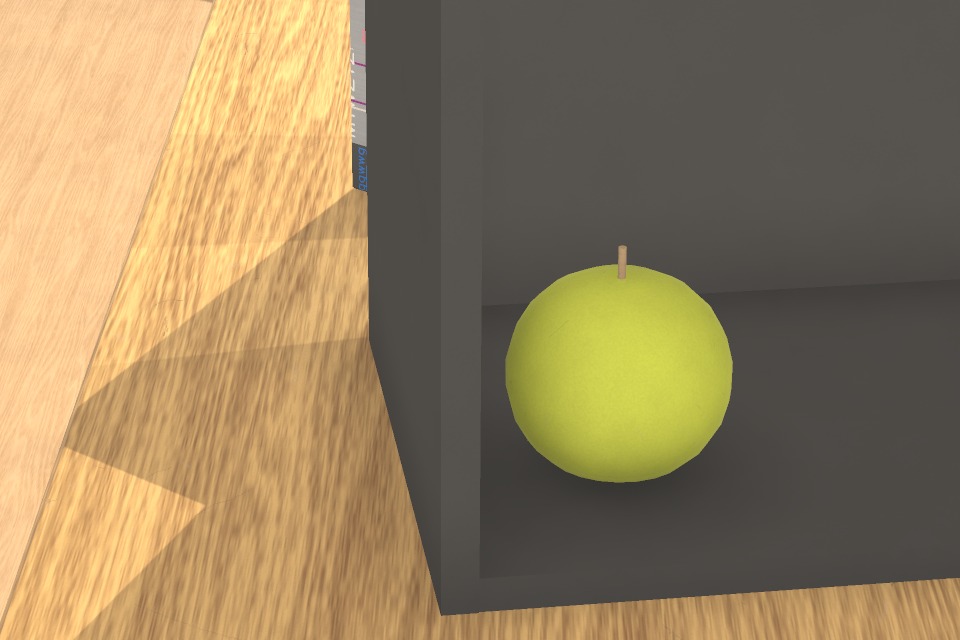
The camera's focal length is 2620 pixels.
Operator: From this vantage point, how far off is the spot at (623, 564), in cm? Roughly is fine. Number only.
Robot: 77
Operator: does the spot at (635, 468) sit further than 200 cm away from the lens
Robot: No.
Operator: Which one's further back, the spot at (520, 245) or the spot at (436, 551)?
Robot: spot at (520, 245)
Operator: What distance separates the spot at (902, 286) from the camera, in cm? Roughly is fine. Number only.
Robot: 96
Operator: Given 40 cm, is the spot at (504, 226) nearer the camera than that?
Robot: No.
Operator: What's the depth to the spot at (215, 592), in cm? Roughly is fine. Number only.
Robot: 78
